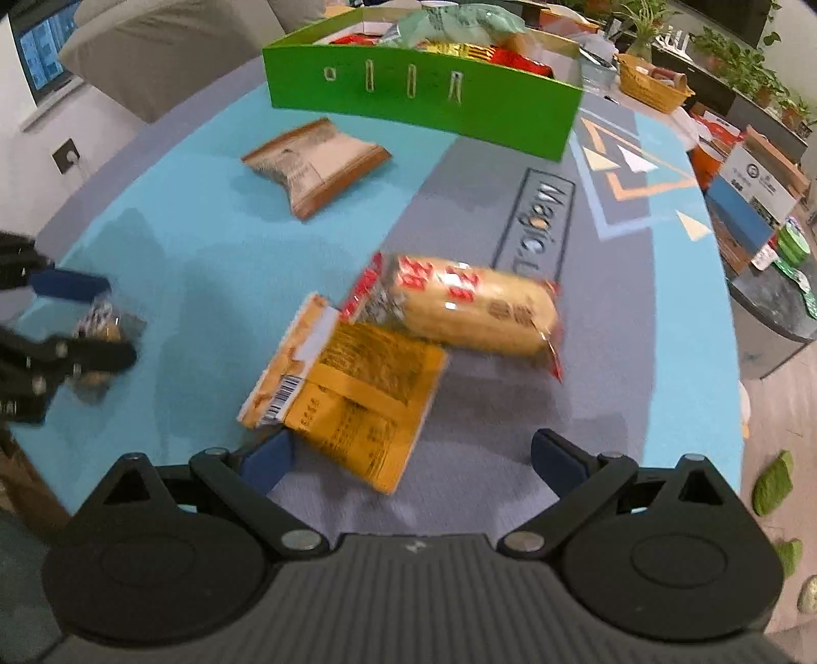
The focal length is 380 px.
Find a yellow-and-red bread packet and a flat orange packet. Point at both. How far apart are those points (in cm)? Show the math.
Yellow-and-red bread packet: pixel (474, 306), depth ≈ 15.5 cm
Flat orange packet: pixel (353, 387), depth ≈ 14.6 cm
Offset across the image ≈ 5.8 cm
Depth offset = 15.5 - 14.6 = 0.9 cm
Distance = sqrt(offset across the image^2 + depth offset^2) = sqrt(5.8^2 + 0.9^2) = 5.9 cm
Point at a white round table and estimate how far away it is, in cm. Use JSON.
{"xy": [674, 124], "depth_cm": 57.6}
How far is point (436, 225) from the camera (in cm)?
21.5
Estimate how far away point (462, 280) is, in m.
0.162
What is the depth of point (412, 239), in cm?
20.8
